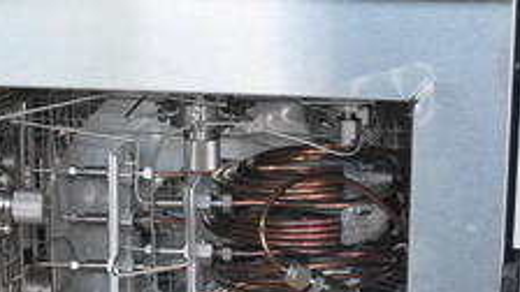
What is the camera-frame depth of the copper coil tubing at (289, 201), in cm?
112.3
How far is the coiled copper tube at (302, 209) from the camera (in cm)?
112.3
